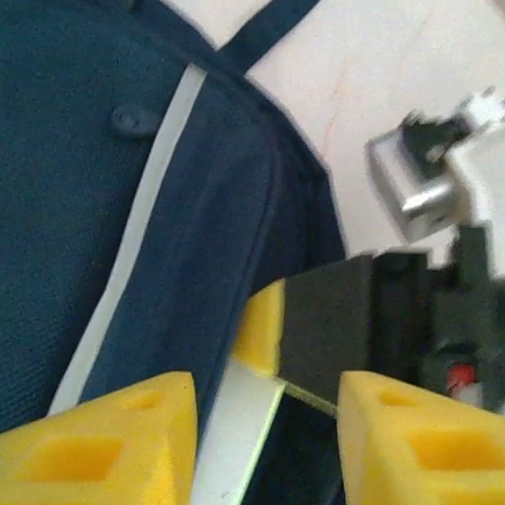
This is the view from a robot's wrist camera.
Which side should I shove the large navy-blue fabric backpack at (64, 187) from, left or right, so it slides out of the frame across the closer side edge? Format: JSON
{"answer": "right"}
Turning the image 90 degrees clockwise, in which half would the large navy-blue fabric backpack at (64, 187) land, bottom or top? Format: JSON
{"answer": "top"}
